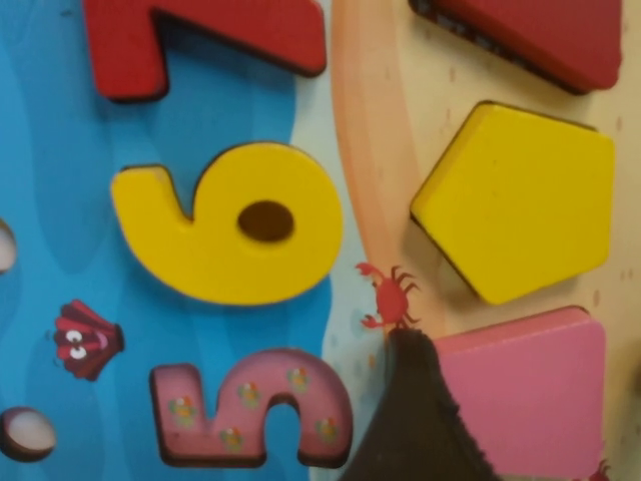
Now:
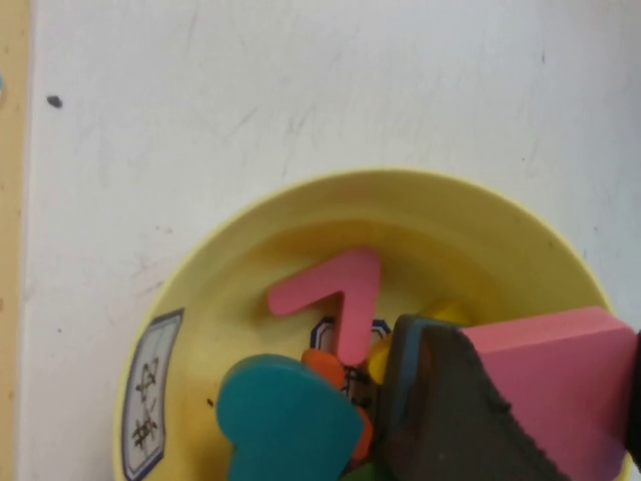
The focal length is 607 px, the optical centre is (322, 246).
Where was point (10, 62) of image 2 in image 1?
out of view
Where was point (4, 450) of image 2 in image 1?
out of view
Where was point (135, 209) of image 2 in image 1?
out of view
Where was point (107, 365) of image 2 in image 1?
out of view
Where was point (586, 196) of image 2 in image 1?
out of view
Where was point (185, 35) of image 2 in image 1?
out of view
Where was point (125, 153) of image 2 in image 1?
out of view
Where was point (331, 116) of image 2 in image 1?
out of view
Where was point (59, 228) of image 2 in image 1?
out of view
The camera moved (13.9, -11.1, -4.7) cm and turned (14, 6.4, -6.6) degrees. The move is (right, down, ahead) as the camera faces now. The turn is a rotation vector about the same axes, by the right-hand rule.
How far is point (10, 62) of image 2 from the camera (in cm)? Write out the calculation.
Same point in image 1: out of view, so can't triangulate
Depth by eye ~ 17.0 cm
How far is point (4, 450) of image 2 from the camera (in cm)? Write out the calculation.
Same point in image 1: out of view, so can't triangulate
Depth by eye ~ 16.6 cm
